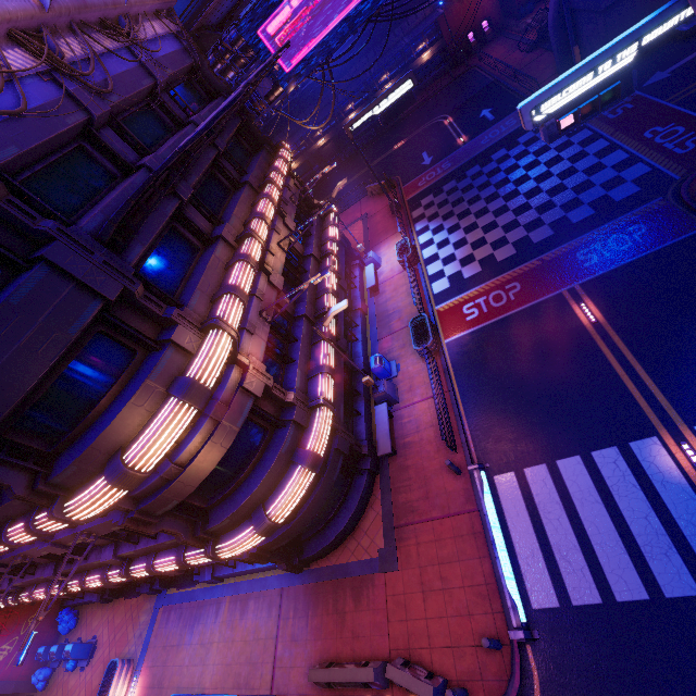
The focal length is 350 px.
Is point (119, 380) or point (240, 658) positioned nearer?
point (119, 380)

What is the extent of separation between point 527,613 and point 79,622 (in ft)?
86.7

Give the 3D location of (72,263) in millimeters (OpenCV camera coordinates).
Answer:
(-5997, -1833, 7570)

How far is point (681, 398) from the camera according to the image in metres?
10.5

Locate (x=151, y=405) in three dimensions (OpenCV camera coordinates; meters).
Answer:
(-4.87, 1.42, 8.64)

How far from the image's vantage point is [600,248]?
15070 mm

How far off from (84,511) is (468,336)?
1532 centimetres

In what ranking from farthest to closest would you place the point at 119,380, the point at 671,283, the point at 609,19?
the point at 609,19
the point at 671,283
the point at 119,380

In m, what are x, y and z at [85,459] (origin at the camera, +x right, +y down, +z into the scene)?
(-6.26, 2.66, 8.29)

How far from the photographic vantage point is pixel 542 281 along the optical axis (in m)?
15.9

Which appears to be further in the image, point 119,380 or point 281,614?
point 281,614

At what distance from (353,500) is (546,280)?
42.3 ft

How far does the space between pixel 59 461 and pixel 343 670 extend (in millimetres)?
10162

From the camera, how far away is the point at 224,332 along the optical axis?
9.73m

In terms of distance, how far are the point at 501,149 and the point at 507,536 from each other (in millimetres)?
24507

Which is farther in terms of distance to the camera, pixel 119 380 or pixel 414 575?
pixel 414 575

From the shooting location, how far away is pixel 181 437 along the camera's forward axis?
9.57 metres

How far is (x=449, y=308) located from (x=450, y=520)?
10.4 meters

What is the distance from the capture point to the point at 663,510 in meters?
9.32

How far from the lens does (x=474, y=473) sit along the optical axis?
12594mm

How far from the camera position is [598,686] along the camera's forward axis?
8273 millimetres

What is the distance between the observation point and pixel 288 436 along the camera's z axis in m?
11.6

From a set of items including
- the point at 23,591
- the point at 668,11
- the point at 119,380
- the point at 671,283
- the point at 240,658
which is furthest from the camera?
the point at 23,591
